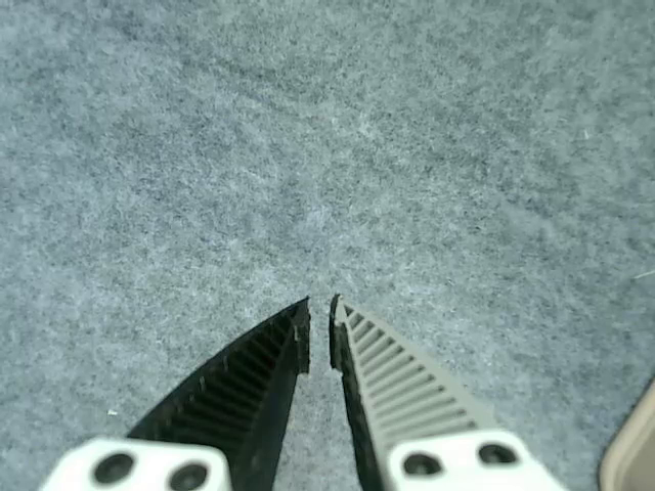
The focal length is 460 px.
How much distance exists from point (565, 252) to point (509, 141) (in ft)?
0.126

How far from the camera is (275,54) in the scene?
0.142 m

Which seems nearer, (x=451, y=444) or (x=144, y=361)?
(x=451, y=444)

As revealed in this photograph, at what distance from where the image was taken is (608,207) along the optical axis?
0.142 metres

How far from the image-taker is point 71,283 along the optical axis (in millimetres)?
151

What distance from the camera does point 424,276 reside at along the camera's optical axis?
14.6 cm

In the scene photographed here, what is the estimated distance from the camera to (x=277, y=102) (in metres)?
0.143

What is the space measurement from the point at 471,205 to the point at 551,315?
0.141ft

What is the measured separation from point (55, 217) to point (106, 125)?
34 millimetres

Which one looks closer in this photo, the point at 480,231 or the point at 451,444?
the point at 451,444

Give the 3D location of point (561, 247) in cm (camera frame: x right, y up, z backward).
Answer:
(7.3, 0.0, -14.3)

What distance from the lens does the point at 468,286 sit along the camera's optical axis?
0.145 m

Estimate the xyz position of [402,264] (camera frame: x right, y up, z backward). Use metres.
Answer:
(0.024, -0.006, -0.146)

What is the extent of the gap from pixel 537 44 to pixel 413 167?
0.167 feet

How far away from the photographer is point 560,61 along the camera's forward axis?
0.139 m

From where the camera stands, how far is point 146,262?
149 mm

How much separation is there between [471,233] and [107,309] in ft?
0.391

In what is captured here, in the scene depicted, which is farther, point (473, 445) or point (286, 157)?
point (286, 157)

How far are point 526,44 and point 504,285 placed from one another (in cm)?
7.3

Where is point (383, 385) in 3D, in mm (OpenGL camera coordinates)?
(11, -28, -92)

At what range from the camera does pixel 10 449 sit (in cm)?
15.7
